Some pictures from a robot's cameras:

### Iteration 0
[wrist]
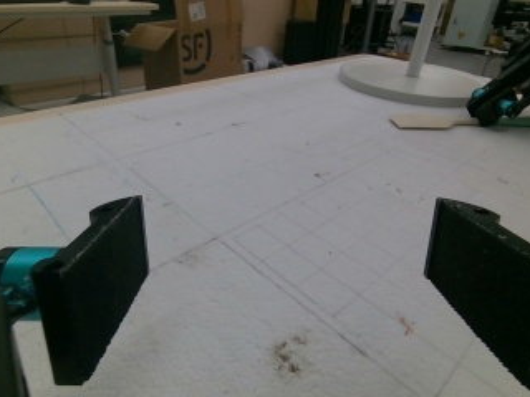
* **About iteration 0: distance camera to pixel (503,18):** 330.2 cm

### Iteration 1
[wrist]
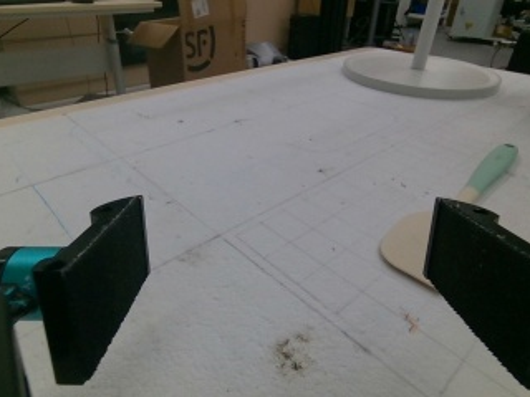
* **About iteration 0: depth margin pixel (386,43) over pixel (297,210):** 312.9 cm
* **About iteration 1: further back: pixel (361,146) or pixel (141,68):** pixel (141,68)
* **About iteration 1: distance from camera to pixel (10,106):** 204.2 cm
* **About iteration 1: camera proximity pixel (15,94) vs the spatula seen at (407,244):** the spatula seen at (407,244)
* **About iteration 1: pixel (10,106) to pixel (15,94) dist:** 7.5 cm
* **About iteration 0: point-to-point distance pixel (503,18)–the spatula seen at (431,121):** 384.1 cm
